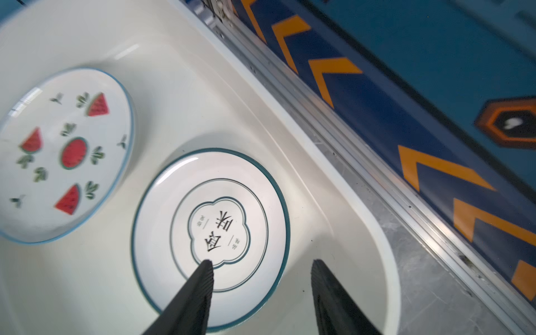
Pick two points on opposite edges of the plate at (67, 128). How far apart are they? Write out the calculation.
Actual size ≈ 20.3 cm
Opposite edges: (66, 70), (66, 233)
Apparent size = 233 - 70 = 163 px
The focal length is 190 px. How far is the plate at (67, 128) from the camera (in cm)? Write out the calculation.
Distance = focal length × actual size / apparent size = 190 × 20.3 / 163 = 23.7 cm
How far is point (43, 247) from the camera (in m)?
0.235
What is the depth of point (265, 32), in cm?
31.9
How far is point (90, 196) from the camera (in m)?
0.216
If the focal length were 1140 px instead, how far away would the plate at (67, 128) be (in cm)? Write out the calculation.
Distance = focal length × actual size / apparent size = 1140 × 20.3 / 163 = 142.0 cm
